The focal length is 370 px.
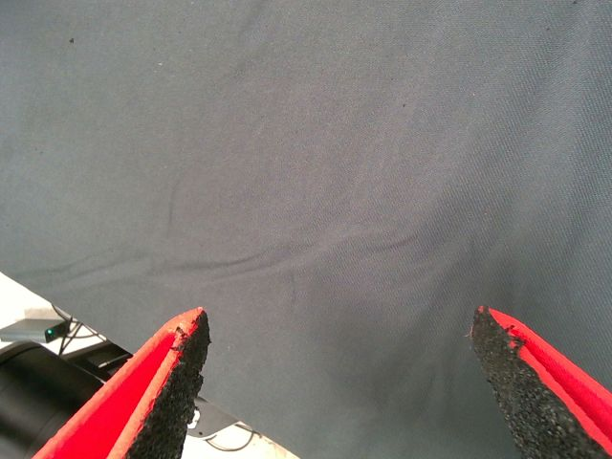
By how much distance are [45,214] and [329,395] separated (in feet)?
0.621

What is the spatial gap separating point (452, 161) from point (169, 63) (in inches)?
5.60

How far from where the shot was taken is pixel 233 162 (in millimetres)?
181

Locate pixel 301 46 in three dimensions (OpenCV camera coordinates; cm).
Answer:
(-0.3, -8.6, 16.5)

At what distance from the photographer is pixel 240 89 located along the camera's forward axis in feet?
0.571

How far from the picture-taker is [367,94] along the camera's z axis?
163 millimetres

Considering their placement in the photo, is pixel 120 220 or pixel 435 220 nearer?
pixel 435 220

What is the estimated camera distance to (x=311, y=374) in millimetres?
192

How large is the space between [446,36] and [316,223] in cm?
9.7

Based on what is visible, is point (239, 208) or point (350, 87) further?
point (239, 208)

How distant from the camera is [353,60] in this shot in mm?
162

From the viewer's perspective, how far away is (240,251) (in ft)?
0.618

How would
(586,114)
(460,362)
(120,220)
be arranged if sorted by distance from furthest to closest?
(120,220) > (460,362) > (586,114)

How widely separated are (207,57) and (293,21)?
44 mm

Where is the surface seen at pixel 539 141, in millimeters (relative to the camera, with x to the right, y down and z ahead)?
(96, -40, 151)

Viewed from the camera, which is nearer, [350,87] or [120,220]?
[350,87]

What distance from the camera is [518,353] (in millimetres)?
79

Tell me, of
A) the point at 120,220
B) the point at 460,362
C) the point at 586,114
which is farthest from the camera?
the point at 120,220

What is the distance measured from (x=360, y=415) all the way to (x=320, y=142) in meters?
0.139

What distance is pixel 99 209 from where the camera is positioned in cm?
20.1

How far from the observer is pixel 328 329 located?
0.608 feet

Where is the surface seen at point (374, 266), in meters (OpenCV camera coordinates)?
(0.031, 0.014, 0.175)

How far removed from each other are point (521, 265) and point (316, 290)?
93 millimetres
